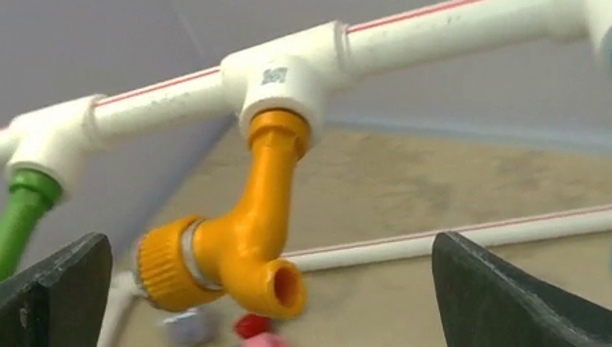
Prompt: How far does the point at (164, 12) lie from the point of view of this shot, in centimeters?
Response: Roughly 91.3 cm.

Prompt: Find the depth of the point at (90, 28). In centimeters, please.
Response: Roughly 81.5 cm.

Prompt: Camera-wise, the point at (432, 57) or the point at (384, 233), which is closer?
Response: The point at (432, 57).

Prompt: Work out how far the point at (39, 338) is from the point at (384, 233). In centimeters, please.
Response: Roughly 62.5 cm.

